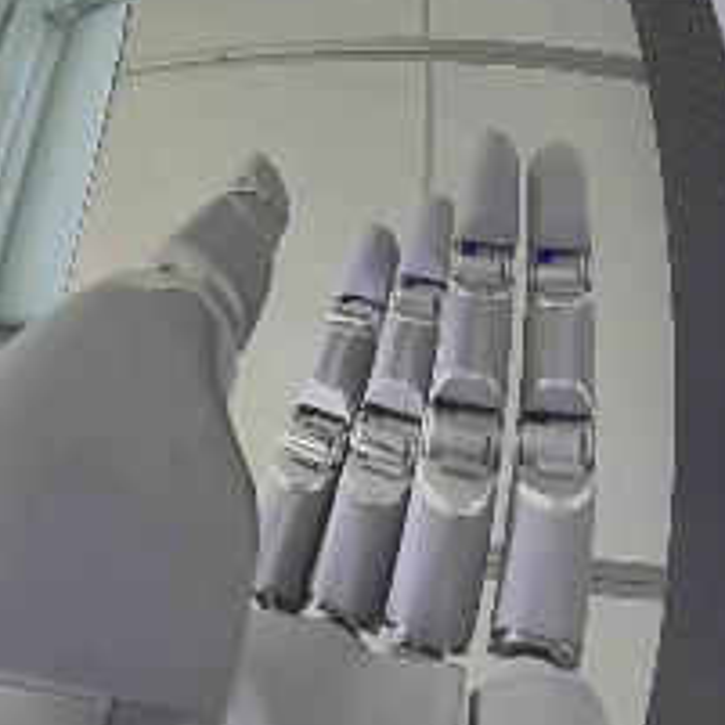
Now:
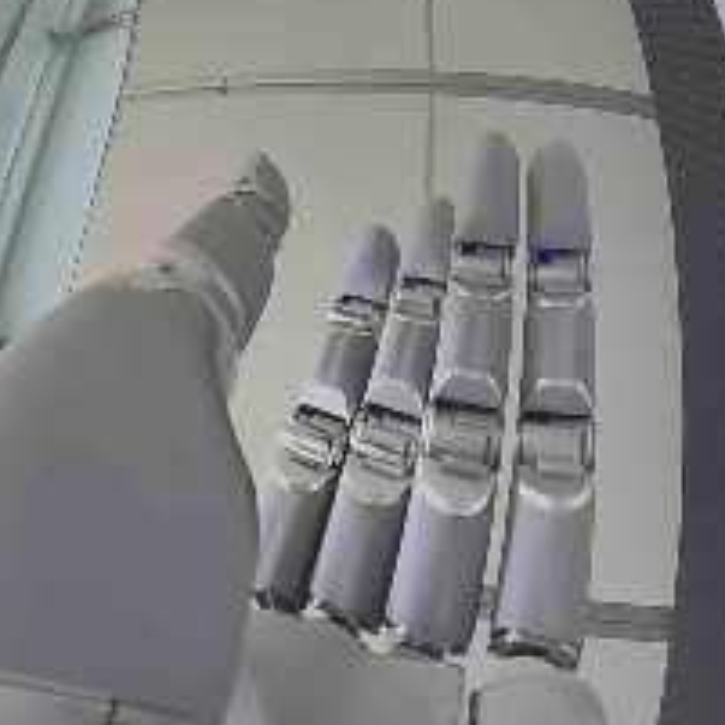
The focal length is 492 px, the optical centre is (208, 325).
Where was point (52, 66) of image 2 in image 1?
[48, 45]
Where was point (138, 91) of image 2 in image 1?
[135, 67]
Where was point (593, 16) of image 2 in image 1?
out of view
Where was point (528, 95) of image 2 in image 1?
[523, 61]
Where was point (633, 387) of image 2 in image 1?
[630, 349]
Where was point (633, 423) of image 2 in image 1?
[631, 385]
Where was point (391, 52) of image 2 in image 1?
[386, 21]
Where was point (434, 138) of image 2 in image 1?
[433, 108]
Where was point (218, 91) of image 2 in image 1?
[215, 64]
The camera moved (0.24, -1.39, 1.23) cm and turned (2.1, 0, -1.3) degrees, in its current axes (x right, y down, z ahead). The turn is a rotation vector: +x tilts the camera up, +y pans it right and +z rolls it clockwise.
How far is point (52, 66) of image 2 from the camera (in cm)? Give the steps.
Same point in image 1: (48, 45)
Lens distortion: too large to triangulate
Depth ≈ 184.9 cm
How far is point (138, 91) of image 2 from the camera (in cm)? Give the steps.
Same point in image 1: (135, 67)
Lens distortion: too large to triangulate
Depth ≈ 144.4 cm
